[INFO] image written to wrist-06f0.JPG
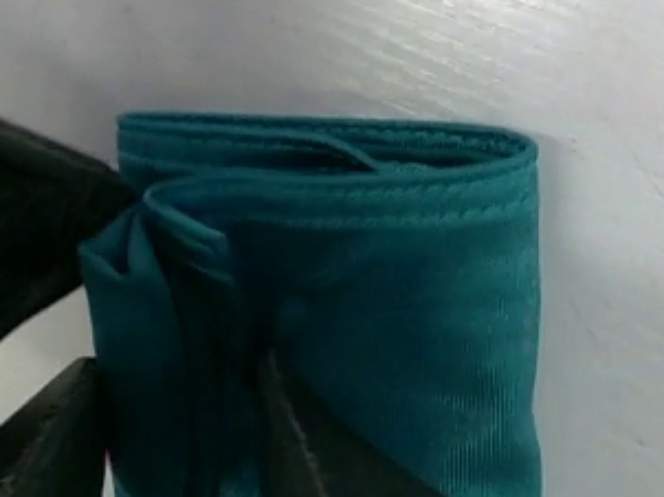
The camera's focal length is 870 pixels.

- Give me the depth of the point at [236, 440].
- Approx. 0.144 m.
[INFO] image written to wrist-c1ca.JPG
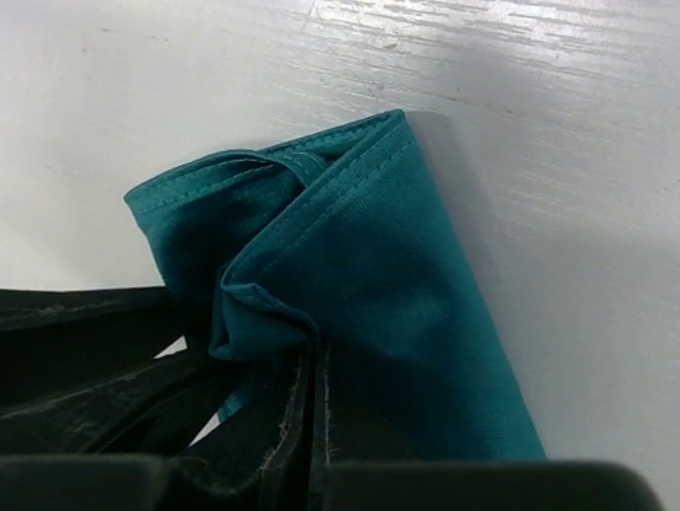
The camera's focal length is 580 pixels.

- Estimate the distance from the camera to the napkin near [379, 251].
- Approx. 0.127 m.
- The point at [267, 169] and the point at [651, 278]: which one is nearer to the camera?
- The point at [651, 278].
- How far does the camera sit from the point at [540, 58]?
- Approx. 0.113 m.
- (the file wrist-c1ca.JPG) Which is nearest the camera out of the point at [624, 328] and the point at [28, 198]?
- The point at [624, 328].
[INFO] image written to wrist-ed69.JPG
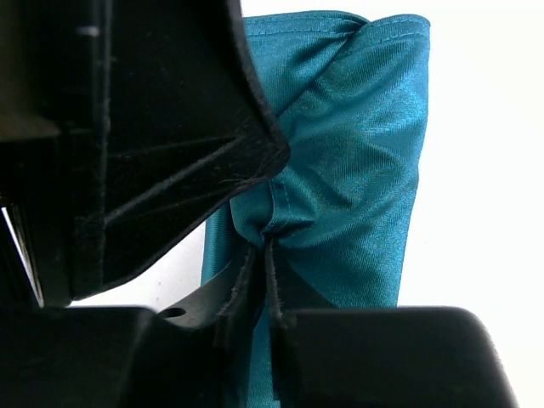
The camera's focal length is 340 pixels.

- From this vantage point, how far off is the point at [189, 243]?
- Approx. 0.166 m.
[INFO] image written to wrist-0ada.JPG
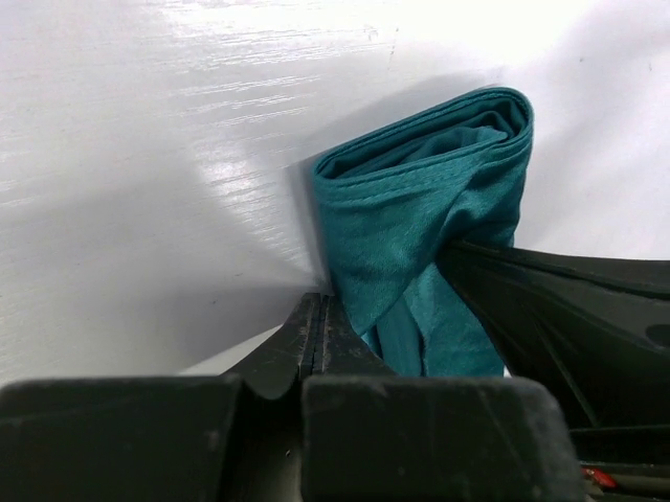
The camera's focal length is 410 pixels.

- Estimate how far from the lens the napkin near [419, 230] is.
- Approx. 0.131 m.
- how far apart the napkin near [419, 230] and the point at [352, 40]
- Approx. 0.059 m.
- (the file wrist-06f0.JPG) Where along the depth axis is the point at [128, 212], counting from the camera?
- Approx. 0.141 m.
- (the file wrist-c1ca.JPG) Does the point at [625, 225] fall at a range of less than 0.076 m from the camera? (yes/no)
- No.
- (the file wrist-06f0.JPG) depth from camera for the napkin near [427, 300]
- Approx. 0.137 m.
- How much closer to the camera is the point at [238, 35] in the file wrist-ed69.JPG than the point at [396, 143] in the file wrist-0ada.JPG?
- 0.070 m.
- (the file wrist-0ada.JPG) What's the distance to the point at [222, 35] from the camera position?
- Approx. 0.095 m.
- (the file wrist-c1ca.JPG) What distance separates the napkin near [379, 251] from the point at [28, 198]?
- Approx. 0.149 m.
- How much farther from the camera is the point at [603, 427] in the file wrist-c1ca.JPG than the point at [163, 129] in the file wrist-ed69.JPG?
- 0.058 m.
